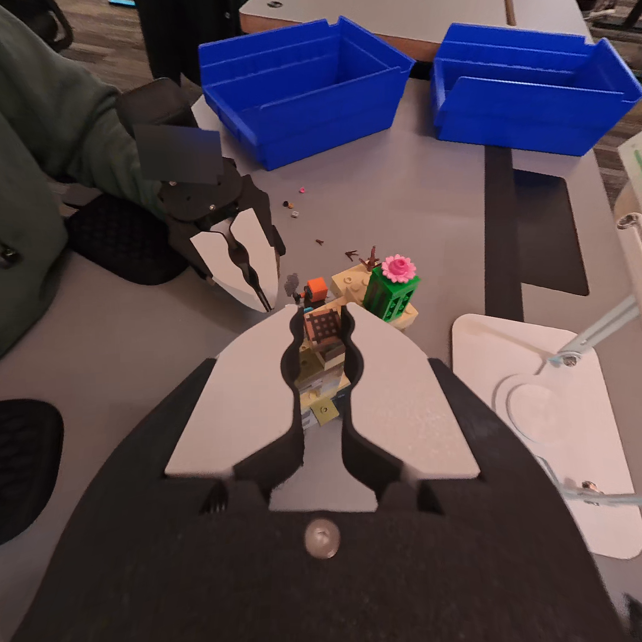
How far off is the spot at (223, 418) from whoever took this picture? roughly 7.4 cm
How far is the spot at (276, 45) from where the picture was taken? roughly 54.4 cm
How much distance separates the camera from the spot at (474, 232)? roughly 44.8 cm
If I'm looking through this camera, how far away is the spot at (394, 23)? roughly 66.8 cm
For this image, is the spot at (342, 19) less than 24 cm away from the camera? no
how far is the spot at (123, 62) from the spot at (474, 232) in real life roughly 303.7 cm
